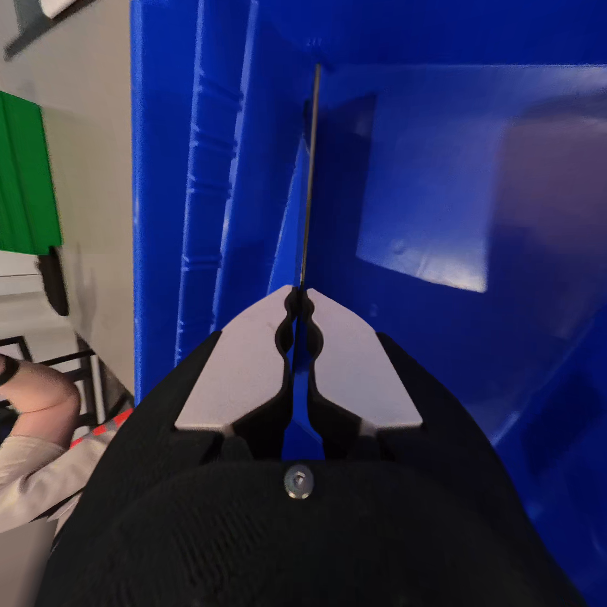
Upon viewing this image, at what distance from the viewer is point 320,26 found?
5.00 inches

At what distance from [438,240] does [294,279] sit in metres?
0.099

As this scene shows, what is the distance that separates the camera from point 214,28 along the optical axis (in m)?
0.116

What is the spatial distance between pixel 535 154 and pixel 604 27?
1.51 inches

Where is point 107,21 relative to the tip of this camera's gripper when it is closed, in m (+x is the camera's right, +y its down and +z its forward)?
(-0.224, -0.318, 0.148)

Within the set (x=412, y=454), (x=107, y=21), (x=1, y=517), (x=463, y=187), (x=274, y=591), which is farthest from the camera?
(x=1, y=517)

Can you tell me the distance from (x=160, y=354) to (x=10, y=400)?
0.646 meters

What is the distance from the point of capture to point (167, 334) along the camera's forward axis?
0.564ft

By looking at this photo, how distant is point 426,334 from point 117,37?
1.473 ft

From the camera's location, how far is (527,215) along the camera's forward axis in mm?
118

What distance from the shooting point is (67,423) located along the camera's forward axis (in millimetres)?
591

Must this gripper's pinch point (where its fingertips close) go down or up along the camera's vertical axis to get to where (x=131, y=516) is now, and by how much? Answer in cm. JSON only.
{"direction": "down", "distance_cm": 4.5}

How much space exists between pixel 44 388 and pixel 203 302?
0.644 meters

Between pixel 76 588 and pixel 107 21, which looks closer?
pixel 76 588

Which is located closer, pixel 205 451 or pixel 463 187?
pixel 205 451

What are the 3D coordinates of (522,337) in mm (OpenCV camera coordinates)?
(110, 17, 128)

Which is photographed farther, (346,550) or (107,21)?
(107,21)

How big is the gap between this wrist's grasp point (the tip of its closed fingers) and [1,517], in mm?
698

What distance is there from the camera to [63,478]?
1.629ft

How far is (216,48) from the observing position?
120 mm

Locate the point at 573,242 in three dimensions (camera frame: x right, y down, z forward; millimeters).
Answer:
(118, -27, 111)

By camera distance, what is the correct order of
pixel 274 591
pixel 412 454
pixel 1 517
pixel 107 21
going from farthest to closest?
pixel 1 517
pixel 107 21
pixel 412 454
pixel 274 591

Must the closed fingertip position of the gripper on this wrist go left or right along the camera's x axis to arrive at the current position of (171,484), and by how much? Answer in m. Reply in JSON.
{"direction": "left", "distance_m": 0.025}

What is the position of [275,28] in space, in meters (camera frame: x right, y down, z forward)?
(-0.015, -0.144, 0.133)

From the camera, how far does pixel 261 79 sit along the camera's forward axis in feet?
0.460

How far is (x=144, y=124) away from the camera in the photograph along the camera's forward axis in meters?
0.115

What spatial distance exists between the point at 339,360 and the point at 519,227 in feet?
0.368
